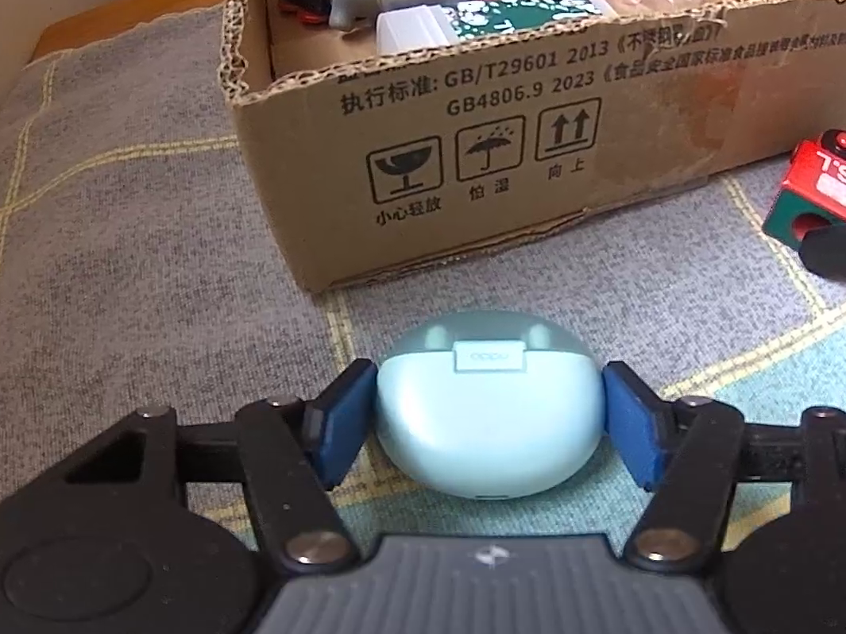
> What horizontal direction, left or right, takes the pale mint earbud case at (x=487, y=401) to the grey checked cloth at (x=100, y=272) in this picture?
left
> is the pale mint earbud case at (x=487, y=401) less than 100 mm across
yes
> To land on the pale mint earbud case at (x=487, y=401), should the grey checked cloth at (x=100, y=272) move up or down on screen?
down
